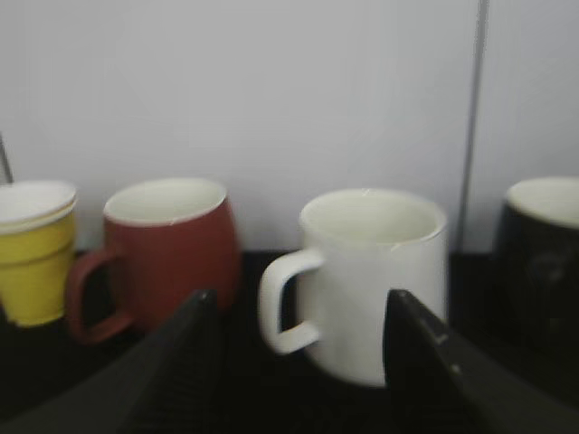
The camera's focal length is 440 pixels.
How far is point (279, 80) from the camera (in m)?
0.358
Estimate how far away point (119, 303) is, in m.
0.285
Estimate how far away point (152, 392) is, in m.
0.073
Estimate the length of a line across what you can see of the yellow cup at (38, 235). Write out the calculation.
True size ≈ 10.6 cm
Endpoints: (38, 181), (38, 325)
Apparent size = 325 − 181 = 144 px
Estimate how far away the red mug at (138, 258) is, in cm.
27.3
